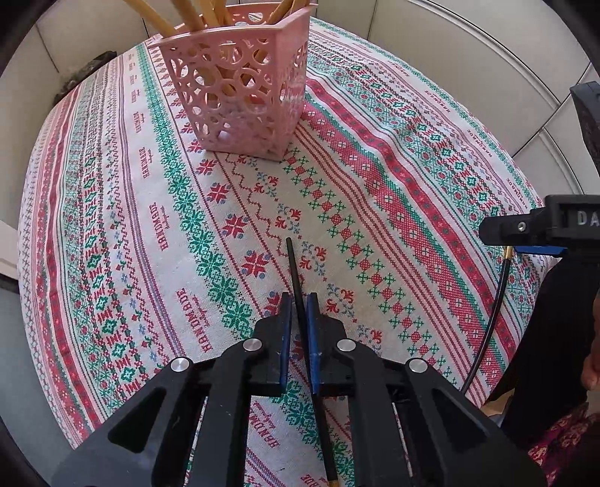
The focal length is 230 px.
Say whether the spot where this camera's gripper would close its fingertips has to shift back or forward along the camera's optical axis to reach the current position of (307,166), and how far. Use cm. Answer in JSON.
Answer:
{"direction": "forward", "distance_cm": 2.4}

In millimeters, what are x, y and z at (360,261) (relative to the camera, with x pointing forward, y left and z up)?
(136, -36, -10)

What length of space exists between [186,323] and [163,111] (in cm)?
20.4

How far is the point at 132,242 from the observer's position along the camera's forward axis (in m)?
0.133

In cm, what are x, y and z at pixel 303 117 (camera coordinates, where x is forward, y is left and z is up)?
(17.3, -0.3, 10.7)

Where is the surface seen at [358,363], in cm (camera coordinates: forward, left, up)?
(6.5, -1.8, -3.8)

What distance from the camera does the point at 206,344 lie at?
0.380 ft

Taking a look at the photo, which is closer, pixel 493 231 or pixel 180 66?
pixel 180 66

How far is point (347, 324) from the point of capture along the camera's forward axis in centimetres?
12.3

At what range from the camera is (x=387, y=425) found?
4.0 centimetres

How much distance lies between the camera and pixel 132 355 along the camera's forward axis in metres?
0.108

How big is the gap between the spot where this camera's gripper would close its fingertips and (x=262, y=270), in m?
0.030

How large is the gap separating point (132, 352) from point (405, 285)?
0.182 meters

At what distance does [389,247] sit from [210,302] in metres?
0.114

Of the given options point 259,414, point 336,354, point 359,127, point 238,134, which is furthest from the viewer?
point 359,127

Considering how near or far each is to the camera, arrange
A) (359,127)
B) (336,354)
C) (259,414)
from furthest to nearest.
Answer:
(359,127), (259,414), (336,354)

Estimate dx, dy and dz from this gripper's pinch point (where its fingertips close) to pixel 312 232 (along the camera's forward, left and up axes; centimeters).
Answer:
(1.0, -0.7, 4.2)

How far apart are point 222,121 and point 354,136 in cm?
10.2

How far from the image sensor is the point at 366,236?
0.140 meters

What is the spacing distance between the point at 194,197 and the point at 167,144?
0.068m

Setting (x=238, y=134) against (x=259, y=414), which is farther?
(x=238, y=134)

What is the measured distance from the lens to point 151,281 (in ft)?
0.411

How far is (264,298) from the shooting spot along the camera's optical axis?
4.98 inches

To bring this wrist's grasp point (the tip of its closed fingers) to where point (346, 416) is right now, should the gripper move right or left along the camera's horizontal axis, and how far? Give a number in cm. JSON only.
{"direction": "right", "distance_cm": 2.7}

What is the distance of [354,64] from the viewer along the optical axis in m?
0.208

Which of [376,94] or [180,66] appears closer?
[180,66]

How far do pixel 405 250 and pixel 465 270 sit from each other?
0.055 m
